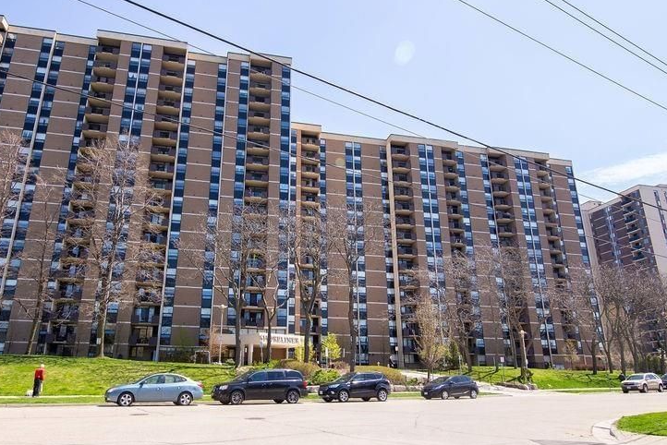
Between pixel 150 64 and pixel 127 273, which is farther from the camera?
pixel 150 64

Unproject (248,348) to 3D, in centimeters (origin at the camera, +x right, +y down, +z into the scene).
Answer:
(-1041, 1545, 5291)

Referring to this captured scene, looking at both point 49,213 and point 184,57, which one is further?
point 184,57

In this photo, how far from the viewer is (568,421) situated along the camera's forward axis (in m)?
16.7

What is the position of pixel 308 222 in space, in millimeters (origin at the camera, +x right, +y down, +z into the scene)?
(-2529, 87, 42368)

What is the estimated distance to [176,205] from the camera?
59.4 m

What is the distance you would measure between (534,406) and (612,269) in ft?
151

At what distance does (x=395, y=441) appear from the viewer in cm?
1053

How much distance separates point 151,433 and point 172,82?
64.0 metres

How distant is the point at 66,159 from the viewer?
57.2m

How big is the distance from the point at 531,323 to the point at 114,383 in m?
68.2

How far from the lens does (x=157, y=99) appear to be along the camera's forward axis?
2498 inches

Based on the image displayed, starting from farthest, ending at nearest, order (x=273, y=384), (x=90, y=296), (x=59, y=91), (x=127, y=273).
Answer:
(x=59, y=91)
(x=90, y=296)
(x=127, y=273)
(x=273, y=384)

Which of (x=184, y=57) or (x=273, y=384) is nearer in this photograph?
(x=273, y=384)

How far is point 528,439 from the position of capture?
11993mm

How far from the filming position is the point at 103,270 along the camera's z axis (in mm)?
34621

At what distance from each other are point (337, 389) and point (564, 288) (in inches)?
2292

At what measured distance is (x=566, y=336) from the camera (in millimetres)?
77779

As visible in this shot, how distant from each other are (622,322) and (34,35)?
9124cm

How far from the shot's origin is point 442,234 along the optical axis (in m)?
78.8

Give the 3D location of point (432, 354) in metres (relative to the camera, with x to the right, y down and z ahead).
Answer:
(9.12, 12.38, 41.60)

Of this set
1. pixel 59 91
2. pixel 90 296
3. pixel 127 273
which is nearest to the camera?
pixel 127 273

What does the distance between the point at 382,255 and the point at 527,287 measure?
23.3 metres
